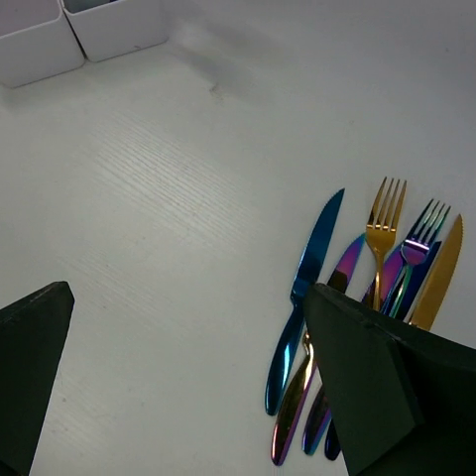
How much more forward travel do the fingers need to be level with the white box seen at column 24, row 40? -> 11.6 inches in the pointing direction.
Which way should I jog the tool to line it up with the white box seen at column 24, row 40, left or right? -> Hmm, left.
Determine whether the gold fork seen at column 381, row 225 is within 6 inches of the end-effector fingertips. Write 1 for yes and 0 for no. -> 0
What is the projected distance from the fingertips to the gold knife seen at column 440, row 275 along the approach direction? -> Approximately 4.7 inches.
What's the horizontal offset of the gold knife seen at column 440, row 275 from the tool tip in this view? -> Should be 8.9 inches to the right.
